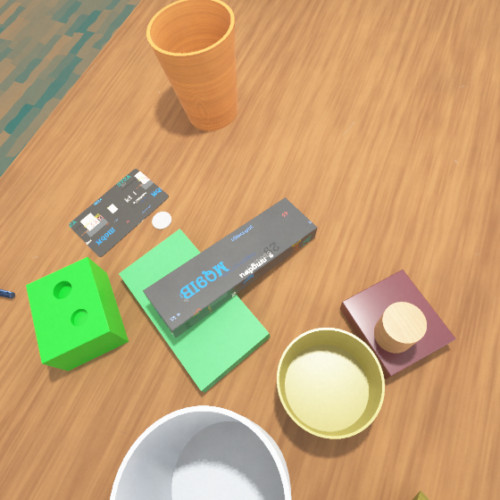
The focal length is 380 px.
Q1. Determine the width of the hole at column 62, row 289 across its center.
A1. 1.5cm.

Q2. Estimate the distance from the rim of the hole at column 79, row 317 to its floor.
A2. 0.5cm.

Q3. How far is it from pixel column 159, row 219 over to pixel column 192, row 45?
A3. 17.3cm.

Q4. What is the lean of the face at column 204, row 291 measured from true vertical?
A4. 82 degrees.

